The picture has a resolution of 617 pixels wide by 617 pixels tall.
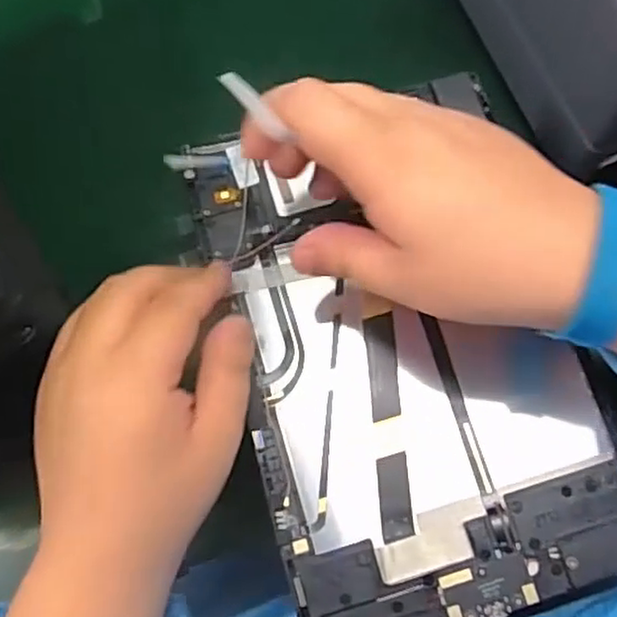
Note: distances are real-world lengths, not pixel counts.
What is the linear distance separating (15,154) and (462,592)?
0.364m

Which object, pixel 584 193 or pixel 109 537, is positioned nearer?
pixel 584 193

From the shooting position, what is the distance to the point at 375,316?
291mm

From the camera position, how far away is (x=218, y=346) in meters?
0.273

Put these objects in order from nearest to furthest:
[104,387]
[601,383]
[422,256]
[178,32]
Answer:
[422,256], [104,387], [601,383], [178,32]

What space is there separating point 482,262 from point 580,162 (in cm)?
17.2

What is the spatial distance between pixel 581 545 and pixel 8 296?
246mm

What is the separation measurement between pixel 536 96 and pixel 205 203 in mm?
196

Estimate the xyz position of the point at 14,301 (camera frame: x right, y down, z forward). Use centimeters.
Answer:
(-11.3, -0.2, 27.7)

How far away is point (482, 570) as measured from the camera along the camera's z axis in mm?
252

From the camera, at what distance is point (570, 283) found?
20.6 centimetres

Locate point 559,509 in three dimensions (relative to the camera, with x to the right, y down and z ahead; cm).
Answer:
(10.2, 8.2, 25.5)

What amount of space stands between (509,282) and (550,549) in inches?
4.62

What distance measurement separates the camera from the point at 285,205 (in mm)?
316

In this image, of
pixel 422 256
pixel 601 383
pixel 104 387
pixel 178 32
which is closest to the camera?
pixel 422 256

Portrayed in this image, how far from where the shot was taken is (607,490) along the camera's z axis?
254 millimetres

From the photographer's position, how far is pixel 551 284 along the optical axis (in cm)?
20.7

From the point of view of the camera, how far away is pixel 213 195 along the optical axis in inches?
12.50

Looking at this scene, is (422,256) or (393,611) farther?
(393,611)

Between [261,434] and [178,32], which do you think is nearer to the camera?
[261,434]

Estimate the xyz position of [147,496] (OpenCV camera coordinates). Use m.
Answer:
(-0.057, 0.069, 0.247)

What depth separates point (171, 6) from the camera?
46.7 cm

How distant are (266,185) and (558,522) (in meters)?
0.198
